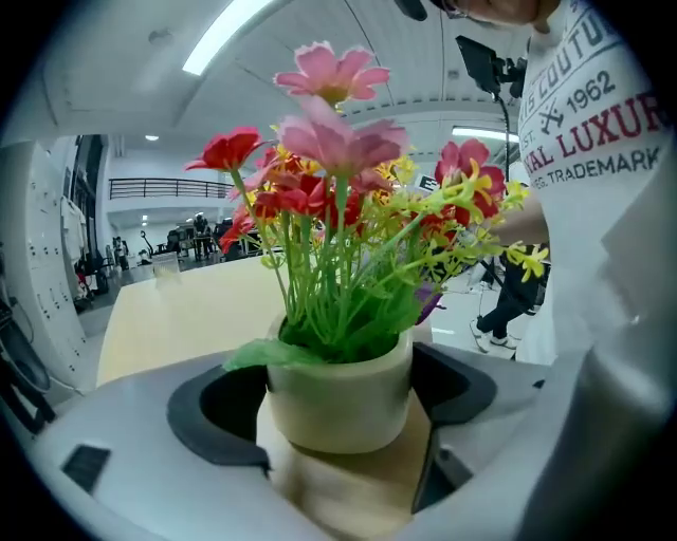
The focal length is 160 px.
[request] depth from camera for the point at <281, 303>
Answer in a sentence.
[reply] The distance between the camera and the point at <281, 303> comes out to 36.1 cm.
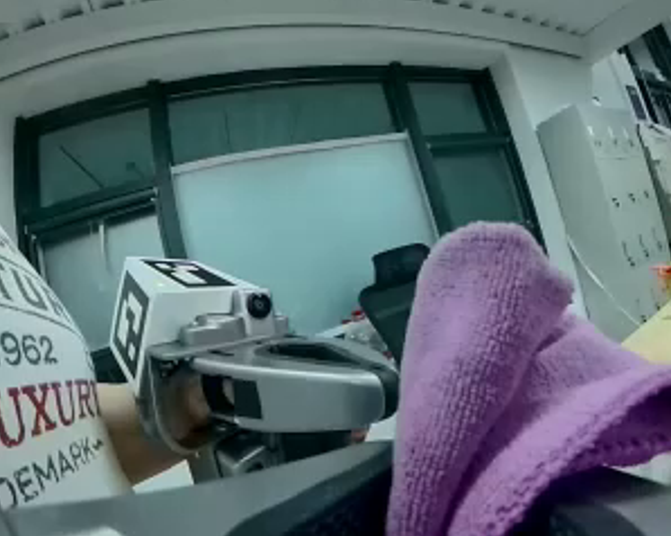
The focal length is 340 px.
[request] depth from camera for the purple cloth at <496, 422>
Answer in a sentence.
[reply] The distance between the camera and the purple cloth at <496, 422> comes out to 7.3 cm.
